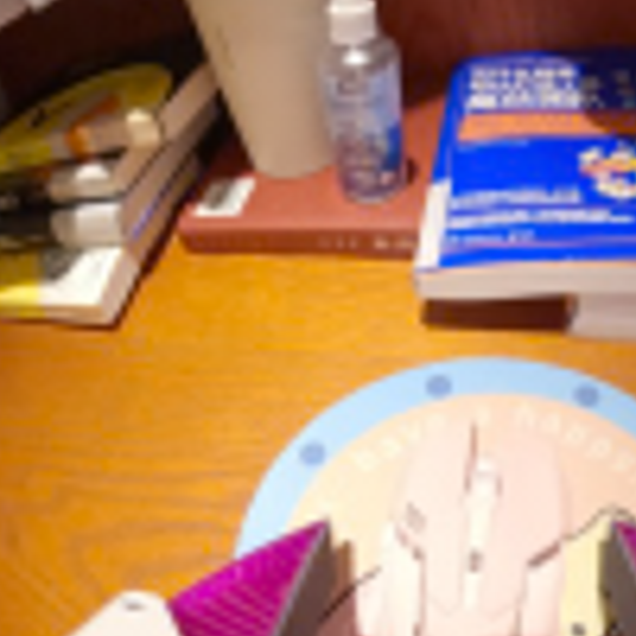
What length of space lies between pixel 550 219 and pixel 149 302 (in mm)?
237

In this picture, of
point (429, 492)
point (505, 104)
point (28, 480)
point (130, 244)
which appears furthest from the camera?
point (130, 244)

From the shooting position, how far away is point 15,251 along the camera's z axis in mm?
363

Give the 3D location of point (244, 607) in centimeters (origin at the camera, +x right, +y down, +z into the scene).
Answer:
(-2.0, 6.4, 11.2)

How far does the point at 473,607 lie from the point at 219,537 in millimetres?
123

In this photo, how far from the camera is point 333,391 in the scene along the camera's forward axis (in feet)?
0.88

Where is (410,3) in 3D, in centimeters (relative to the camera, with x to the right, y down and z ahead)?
(5.2, -21.6, 33.5)

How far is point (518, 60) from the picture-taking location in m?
0.33

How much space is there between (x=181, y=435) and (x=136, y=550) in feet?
0.21

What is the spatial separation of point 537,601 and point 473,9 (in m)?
0.35

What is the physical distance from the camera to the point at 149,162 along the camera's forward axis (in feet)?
1.09

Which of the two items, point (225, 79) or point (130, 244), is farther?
point (130, 244)

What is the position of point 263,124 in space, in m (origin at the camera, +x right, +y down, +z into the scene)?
(-0.036, -0.111, 0.311)

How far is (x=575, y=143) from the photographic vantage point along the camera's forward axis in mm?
265

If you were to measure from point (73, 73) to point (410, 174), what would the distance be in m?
0.32

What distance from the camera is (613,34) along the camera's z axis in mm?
309

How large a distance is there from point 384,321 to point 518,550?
147 mm

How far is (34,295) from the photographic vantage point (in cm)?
33.7

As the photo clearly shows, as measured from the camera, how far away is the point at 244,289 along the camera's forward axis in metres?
0.32

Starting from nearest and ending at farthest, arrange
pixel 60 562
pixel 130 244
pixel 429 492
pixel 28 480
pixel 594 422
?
1. pixel 429 492
2. pixel 594 422
3. pixel 60 562
4. pixel 28 480
5. pixel 130 244

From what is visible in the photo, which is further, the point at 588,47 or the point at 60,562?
the point at 588,47

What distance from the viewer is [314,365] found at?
11.05 inches

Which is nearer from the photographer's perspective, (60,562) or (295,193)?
(60,562)
